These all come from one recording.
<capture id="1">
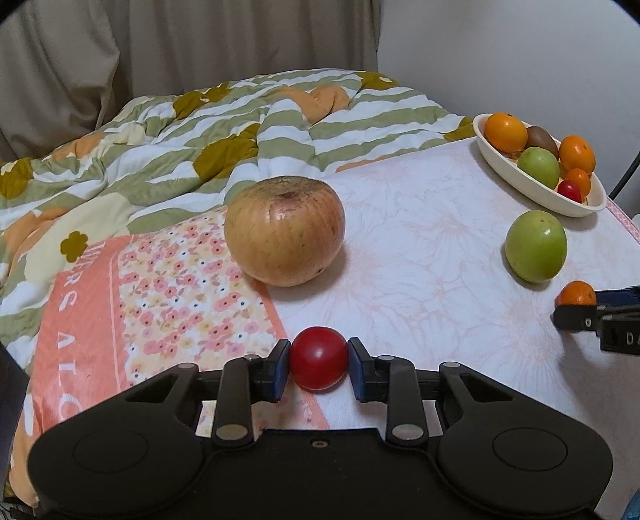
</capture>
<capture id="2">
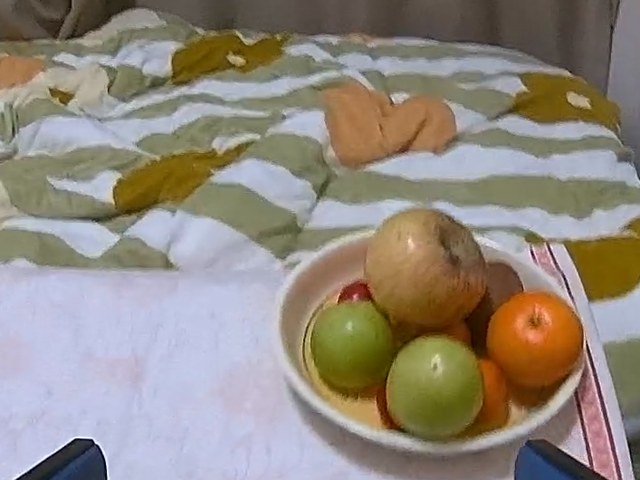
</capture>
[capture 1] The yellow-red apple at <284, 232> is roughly 0.068 m across.
